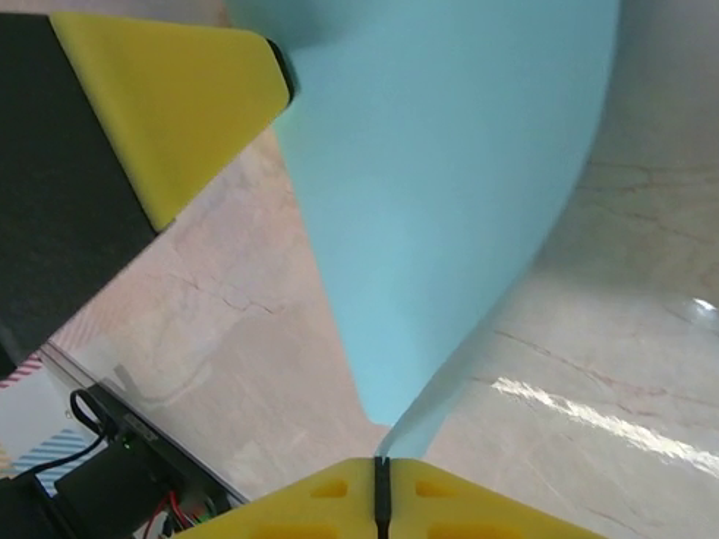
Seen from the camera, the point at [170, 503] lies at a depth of 0.416 meters.
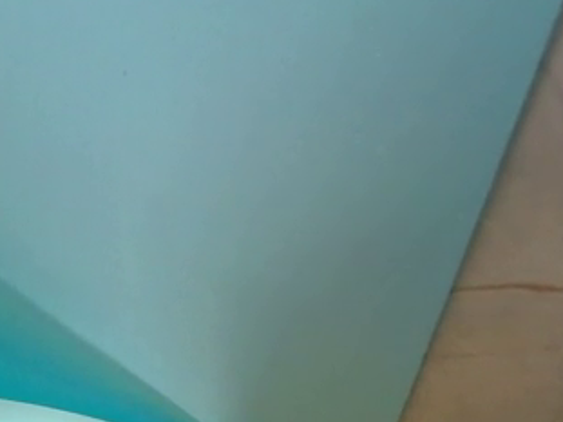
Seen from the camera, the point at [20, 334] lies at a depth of 0.103 meters.
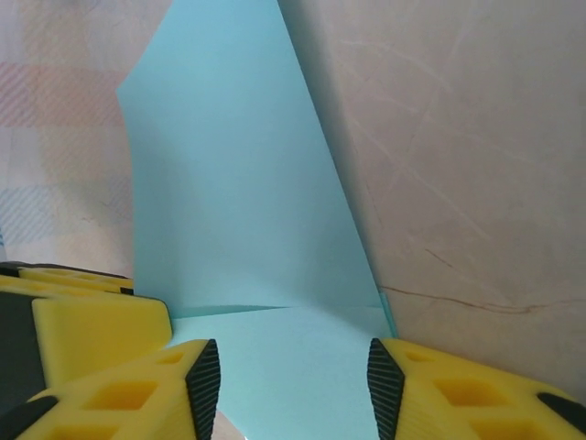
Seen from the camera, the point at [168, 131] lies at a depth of 0.144 meters.
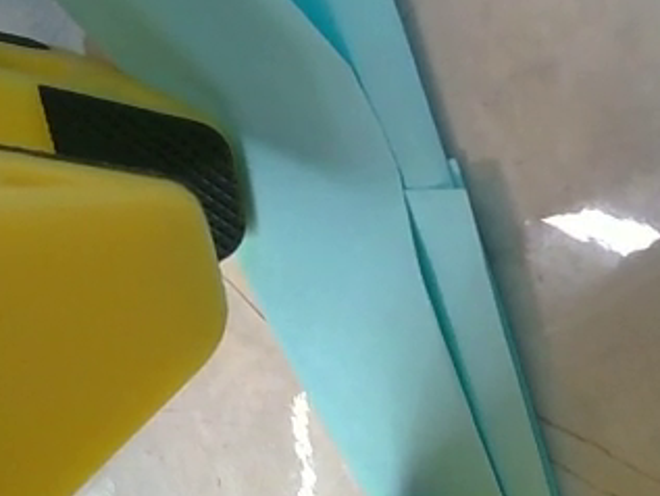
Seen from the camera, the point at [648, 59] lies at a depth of 0.056 meters.
